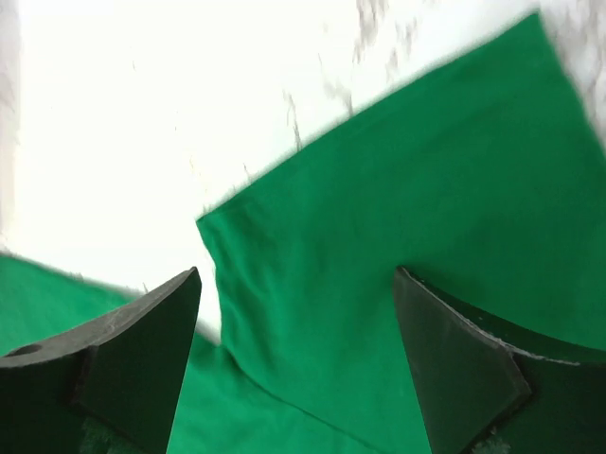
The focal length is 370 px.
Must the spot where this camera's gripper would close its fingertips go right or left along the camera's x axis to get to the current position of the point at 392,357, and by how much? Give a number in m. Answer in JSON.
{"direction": "right", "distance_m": 0.040}

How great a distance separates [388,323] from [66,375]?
0.392 feet

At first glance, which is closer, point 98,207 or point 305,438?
point 305,438

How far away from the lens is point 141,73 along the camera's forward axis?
215 mm

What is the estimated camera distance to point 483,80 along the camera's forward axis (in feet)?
0.417

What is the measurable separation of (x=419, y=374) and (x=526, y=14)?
0.123 m

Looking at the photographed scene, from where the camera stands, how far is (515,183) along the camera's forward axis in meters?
0.125

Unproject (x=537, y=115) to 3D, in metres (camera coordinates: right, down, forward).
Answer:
(0.077, -0.037, 0.120)

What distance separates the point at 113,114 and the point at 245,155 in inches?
4.28

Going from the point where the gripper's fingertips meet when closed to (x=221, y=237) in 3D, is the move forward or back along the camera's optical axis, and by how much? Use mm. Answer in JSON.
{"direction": "forward", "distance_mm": 47}

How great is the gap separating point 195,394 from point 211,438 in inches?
1.06

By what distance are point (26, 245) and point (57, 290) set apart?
5.7 cm

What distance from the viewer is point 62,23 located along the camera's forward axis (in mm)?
248

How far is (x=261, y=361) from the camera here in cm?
19.1

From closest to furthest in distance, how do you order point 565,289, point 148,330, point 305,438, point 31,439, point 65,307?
point 31,439 < point 148,330 < point 565,289 < point 305,438 < point 65,307

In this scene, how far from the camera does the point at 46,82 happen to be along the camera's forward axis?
265 millimetres

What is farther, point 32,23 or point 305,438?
point 32,23

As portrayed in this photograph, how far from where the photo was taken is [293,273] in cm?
17.5

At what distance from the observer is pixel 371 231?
6.01 inches

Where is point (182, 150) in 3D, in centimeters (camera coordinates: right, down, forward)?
(-6.6, -4.3, 20.5)

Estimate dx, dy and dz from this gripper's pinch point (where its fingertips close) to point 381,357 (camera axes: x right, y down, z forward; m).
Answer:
(0.036, 0.035, 0.009)

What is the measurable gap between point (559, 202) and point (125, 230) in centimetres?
23.1

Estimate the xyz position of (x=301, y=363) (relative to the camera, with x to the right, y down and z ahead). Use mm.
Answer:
(0, 66, 179)

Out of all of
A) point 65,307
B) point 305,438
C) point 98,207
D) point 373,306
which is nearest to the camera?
point 373,306

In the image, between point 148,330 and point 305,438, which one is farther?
point 305,438

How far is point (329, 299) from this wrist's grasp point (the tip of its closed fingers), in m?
0.026

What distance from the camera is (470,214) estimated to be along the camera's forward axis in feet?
0.436
